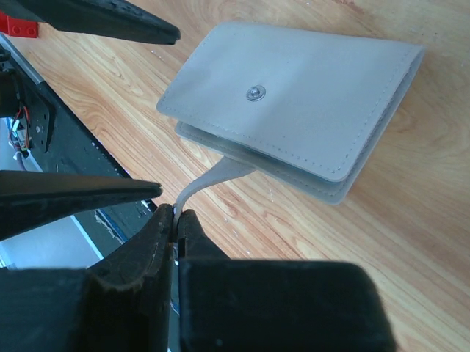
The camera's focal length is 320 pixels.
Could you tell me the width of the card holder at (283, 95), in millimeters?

Looks like 70 millimeters.

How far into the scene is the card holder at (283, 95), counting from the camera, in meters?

The depth is 0.137 meters.

